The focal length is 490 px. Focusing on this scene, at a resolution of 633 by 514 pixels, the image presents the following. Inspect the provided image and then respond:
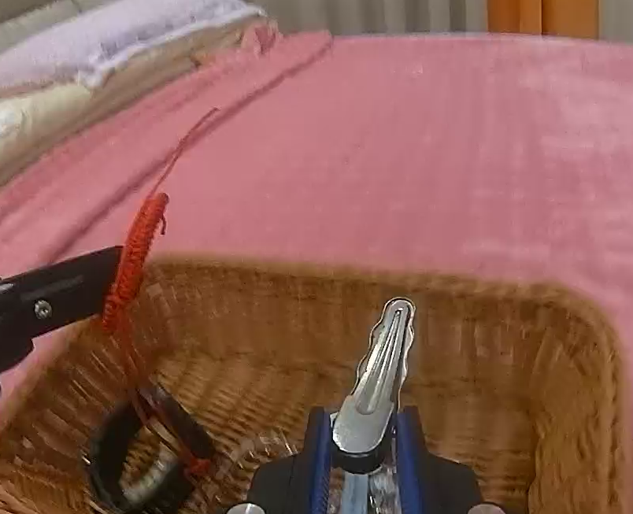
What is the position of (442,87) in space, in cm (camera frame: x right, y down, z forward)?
(19.1, -27.1, 71.7)

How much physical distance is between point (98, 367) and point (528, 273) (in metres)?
0.288

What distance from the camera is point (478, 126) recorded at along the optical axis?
0.562 m

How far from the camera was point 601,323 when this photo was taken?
188 millimetres

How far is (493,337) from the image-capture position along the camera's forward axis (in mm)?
224

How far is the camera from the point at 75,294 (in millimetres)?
115

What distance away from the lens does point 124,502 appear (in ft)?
0.609

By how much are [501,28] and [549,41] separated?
681 mm

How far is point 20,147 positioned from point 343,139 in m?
0.487

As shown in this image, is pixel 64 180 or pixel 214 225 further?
pixel 64 180

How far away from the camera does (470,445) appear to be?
8.30 inches

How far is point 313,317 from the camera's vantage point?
26.6 centimetres

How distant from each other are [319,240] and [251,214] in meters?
0.091

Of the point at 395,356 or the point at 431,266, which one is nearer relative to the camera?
the point at 395,356

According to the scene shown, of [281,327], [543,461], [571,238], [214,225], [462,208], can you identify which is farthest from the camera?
[214,225]

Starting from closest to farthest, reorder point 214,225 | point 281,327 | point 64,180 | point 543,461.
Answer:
1. point 543,461
2. point 281,327
3. point 214,225
4. point 64,180

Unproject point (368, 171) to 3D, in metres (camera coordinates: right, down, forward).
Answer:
(0.052, -0.088, 0.493)

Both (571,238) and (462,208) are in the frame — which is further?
(462,208)

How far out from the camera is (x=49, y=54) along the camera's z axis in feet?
2.555

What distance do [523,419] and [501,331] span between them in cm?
4.6

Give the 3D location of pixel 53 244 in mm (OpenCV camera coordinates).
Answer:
(-287, -20, 476)

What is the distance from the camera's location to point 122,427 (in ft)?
0.727

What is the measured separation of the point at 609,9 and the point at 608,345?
1.804 m
